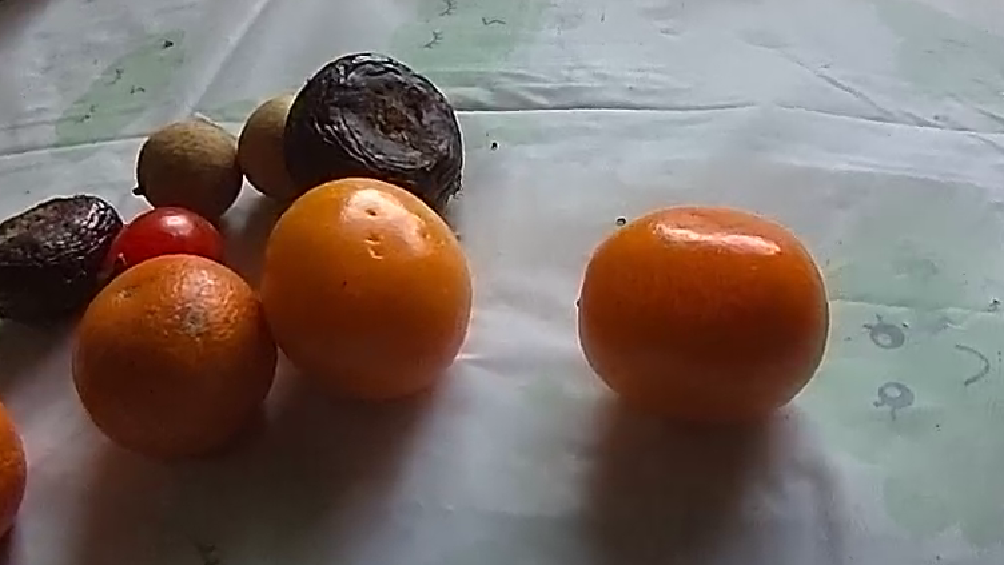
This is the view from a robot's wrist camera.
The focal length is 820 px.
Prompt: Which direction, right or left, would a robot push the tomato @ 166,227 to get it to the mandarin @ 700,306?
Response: Right.

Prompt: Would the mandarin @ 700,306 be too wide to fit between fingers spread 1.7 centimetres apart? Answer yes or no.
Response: Yes.

